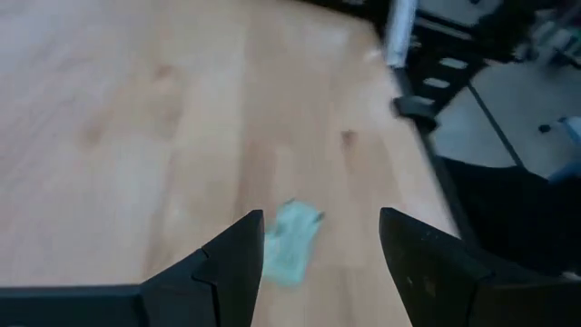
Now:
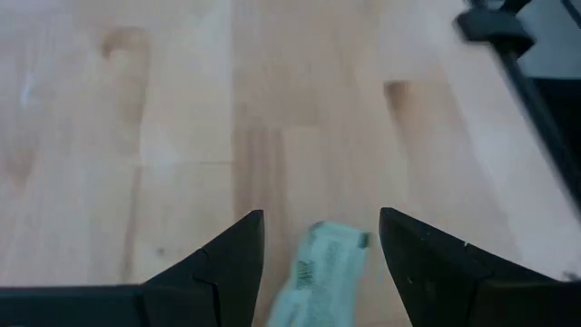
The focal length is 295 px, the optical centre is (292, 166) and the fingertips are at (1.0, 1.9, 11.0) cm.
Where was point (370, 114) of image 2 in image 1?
[330, 149]
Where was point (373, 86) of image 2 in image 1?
[333, 132]
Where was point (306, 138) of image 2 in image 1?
[287, 156]
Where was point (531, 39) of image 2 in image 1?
[437, 122]
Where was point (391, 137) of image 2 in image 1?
[342, 165]
